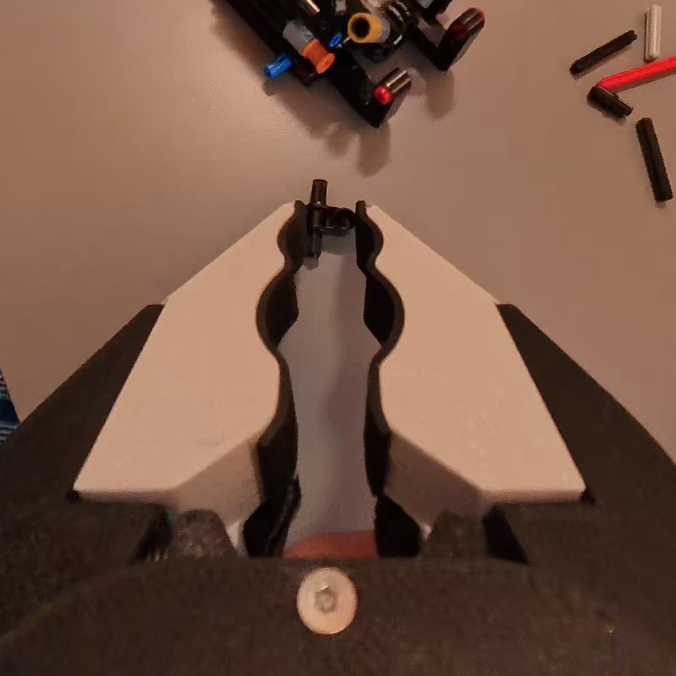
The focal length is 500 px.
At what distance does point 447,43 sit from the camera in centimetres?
14.8

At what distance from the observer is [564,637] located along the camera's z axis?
0.053 meters

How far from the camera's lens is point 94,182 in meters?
0.140

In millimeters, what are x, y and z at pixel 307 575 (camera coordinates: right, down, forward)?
(-3, 23, 56)

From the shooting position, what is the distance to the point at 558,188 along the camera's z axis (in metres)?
0.169

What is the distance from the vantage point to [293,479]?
0.147m

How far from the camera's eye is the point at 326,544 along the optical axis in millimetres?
149

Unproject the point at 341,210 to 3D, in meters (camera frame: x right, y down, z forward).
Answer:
(0.001, -0.040, 0.148)

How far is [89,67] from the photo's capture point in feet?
0.460

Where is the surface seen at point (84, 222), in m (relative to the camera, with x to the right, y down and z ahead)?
(-0.073, -0.034, 0.139)

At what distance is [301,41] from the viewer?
0.137m

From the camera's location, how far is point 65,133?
0.139 metres

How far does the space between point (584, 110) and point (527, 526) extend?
165 millimetres
